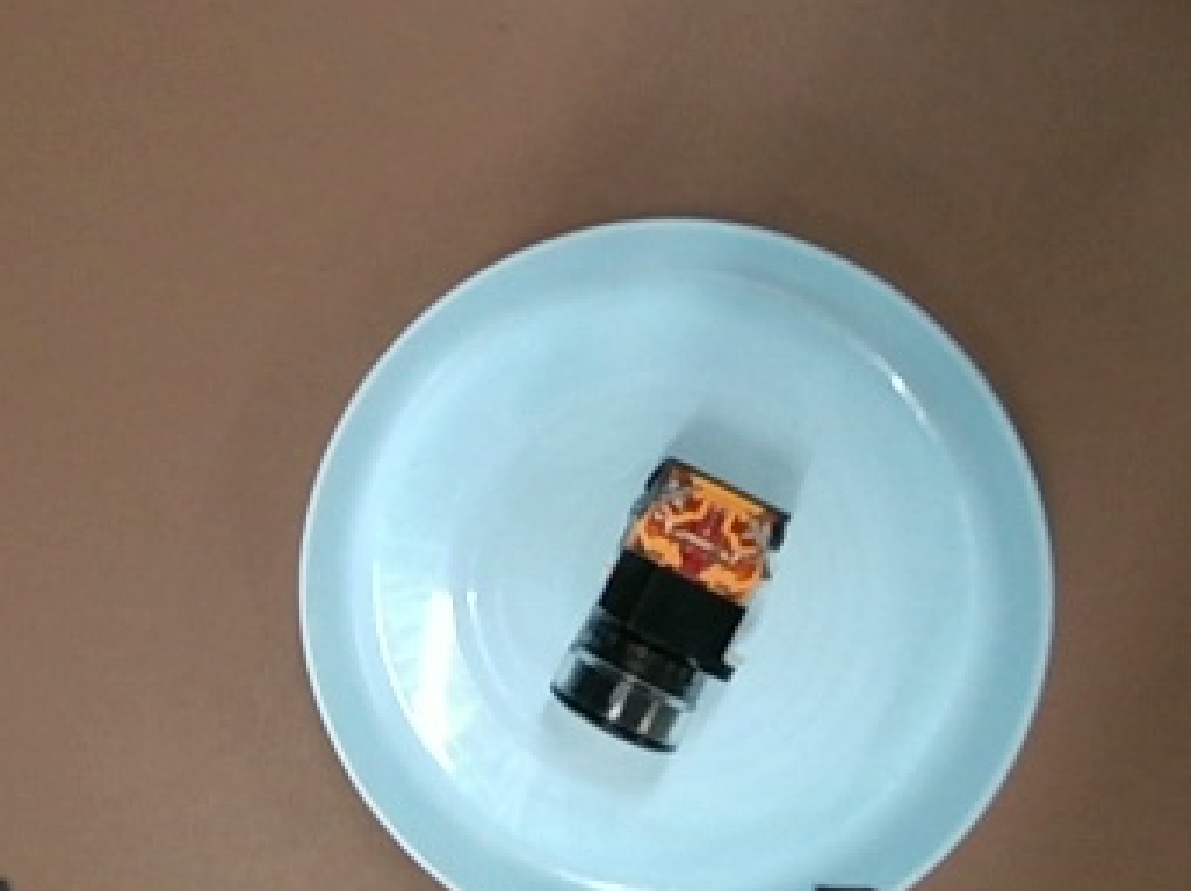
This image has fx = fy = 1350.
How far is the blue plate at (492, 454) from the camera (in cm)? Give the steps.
Actual size: about 18.8 cm
Opposite edges: (341, 757), (1008, 424)
Size in pixels = sqrt((1008 - 341)^2 + (757 - 424)^2) = 746 px
Distance = focal length * actual size / size in pixels = 1350 * 18.8 / 746 = 34.0 cm
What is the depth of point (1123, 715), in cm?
34.6
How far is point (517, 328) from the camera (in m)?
0.348
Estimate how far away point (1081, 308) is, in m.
0.345
